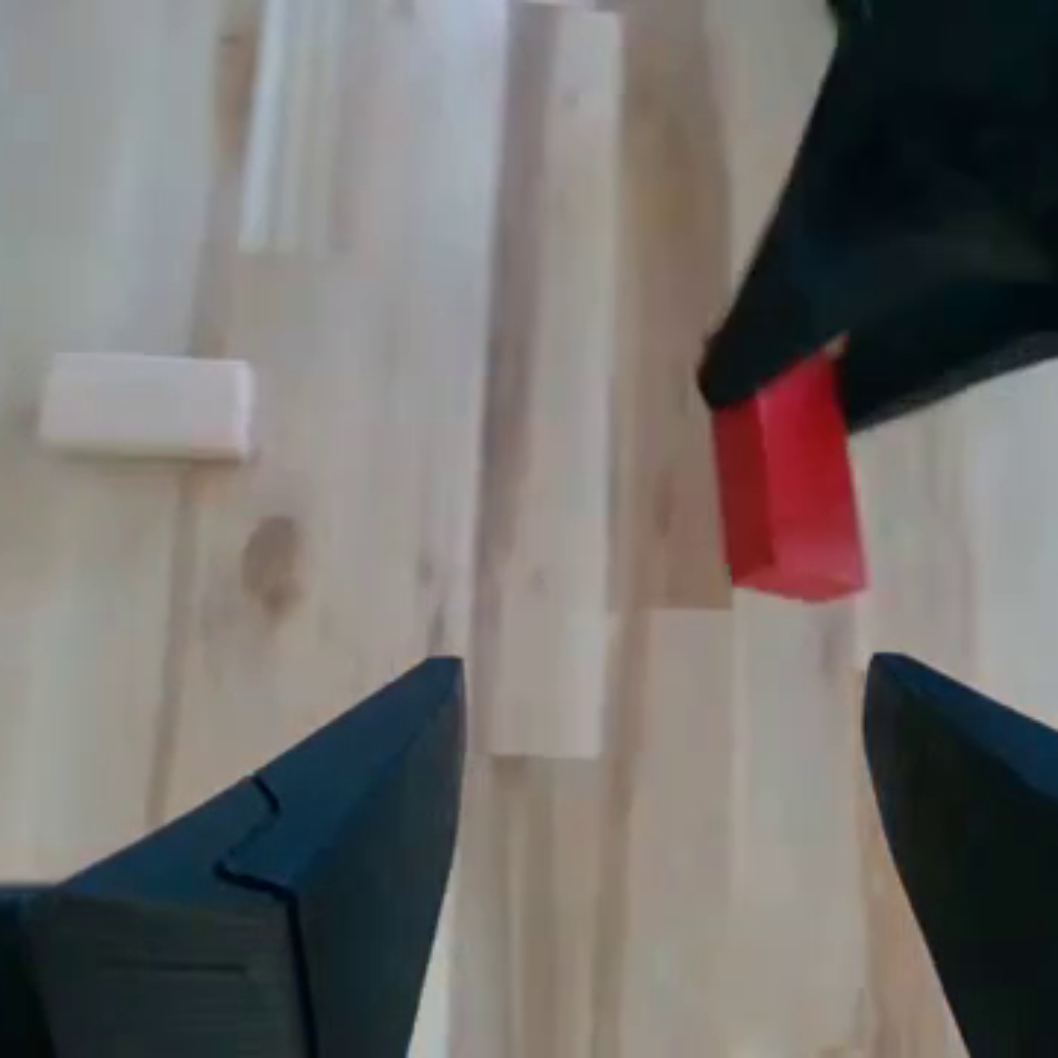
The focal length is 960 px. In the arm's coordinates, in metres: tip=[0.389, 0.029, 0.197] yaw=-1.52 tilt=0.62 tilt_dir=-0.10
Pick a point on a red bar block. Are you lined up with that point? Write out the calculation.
Red bar block: at (780, 436)
Going straight down, the gripper lands at: (552, 746)
Error right in the image ≈ 0.038 m
Error up in the image ≈ 0.060 m
Image right, in the arm's axes = (cos(yaw), sin(yaw)) = (cos(-1.52), sin(-1.52)) = (0.051, -0.999)
Image up, in the arm's axes = (-sin(yaw), cos(yaw)) = (0.999, 0.051)
Move = error right * image right + error up * image up = 0.038 * (0.051, -0.999) + 0.060 * (0.999, 0.051) = (0.062, -0.035) m
Goal = tip + move = (0.389, 0.029) + (0.062, -0.035) = (0.451, -0.006) m
Length of the move = sqrt(0.062^2 + (-0.035)^2) = 0.071 m
Lined up (within 0.02 m)? 0.071 >= 0.02, so no
